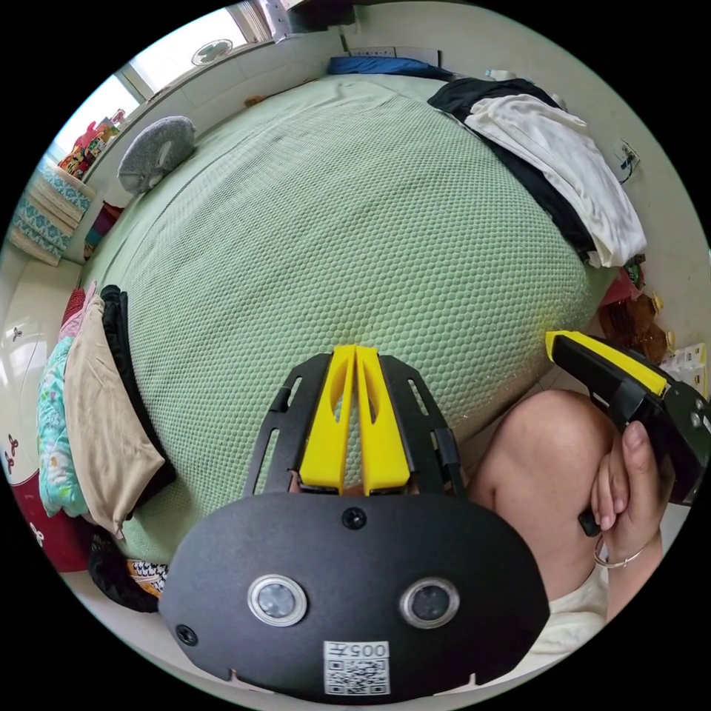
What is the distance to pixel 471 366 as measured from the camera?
0.524ft

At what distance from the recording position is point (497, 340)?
6.28 inches
